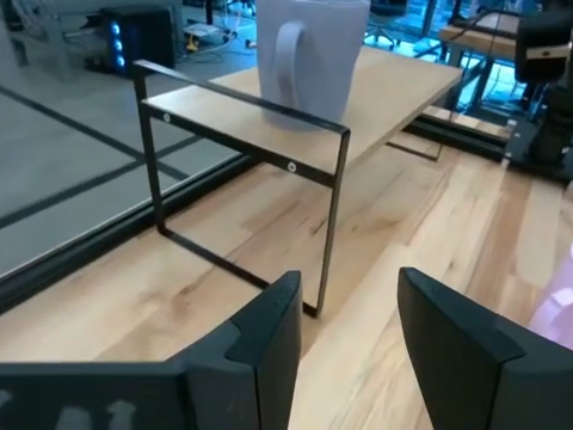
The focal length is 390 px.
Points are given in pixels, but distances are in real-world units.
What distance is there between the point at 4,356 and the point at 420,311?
0.338 meters

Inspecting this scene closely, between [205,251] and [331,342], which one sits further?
[205,251]

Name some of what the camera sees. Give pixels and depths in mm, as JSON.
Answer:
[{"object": "shelf leg", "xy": [331, 222], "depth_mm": 294}]

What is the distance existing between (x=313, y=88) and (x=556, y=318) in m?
0.271

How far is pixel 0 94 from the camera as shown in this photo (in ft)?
9.237

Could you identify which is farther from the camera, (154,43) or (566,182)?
(154,43)

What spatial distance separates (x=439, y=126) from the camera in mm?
712

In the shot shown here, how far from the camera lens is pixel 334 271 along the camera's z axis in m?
0.404

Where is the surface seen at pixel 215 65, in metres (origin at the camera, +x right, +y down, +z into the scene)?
(-0.666, -1.418, 3.724)

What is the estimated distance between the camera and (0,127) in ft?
7.991

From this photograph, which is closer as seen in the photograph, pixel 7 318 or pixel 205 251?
pixel 7 318

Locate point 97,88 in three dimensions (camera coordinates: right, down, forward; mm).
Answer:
(-1447, -966, 3066)

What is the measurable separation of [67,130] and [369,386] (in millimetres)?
2665

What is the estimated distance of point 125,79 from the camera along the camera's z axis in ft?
10.819

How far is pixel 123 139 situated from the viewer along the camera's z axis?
2.441 metres

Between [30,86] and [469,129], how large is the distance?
10.799 ft

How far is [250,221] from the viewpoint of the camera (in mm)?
463

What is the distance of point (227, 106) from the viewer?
0.353 meters
